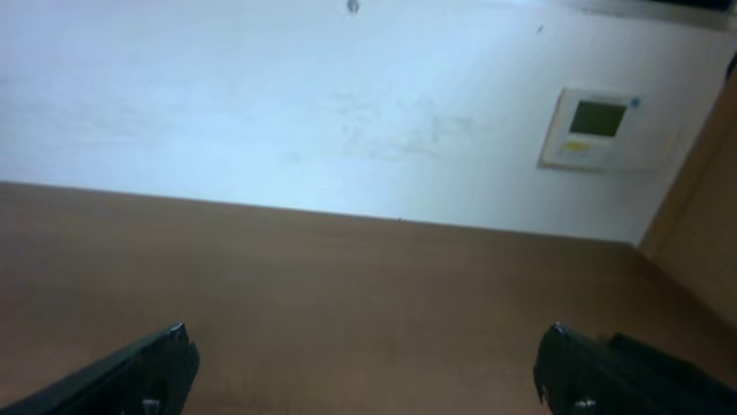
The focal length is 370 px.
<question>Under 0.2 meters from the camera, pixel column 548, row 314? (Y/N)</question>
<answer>N</answer>
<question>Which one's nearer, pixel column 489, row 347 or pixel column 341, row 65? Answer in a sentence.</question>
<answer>Pixel column 489, row 347 is the nearer one.</answer>
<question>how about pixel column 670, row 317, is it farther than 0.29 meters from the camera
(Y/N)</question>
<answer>Y</answer>
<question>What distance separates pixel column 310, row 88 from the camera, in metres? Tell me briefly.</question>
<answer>About 0.581 meters.</answer>
